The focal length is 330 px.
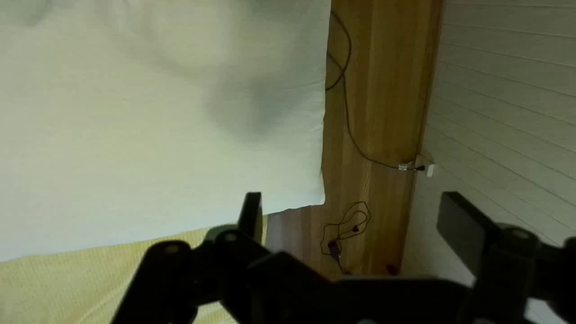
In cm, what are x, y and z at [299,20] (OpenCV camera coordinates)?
(1.1, -18.8, 43.1)

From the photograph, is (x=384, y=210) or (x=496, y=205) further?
(x=384, y=210)

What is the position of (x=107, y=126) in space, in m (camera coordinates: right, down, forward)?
(-0.229, -0.047, 0.413)

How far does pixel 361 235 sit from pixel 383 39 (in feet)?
3.817

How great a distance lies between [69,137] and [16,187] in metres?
0.108

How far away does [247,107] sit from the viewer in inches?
18.15

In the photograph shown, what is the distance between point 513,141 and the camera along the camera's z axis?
1.310 metres

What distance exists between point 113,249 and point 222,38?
0.377 meters

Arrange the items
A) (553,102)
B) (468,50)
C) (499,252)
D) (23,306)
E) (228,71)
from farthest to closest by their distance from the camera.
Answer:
(468,50)
(553,102)
(23,306)
(228,71)
(499,252)

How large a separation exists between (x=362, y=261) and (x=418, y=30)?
56.95 inches

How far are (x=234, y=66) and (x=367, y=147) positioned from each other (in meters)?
1.417

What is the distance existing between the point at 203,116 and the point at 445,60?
1.485 m

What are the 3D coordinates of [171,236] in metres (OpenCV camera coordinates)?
(-0.192, 0.117, 0.532)

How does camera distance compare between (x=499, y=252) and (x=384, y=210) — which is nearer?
(x=499, y=252)

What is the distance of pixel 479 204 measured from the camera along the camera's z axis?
5.048 ft

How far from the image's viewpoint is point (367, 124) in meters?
1.694

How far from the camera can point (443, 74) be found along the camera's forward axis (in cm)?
160.7

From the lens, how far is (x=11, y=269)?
1.718ft

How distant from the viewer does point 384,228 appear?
2.100 m

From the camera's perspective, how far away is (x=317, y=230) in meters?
1.975

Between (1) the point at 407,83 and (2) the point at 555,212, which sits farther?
(1) the point at 407,83

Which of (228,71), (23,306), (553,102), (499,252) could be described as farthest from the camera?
(553,102)

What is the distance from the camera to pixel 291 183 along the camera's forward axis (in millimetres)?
557
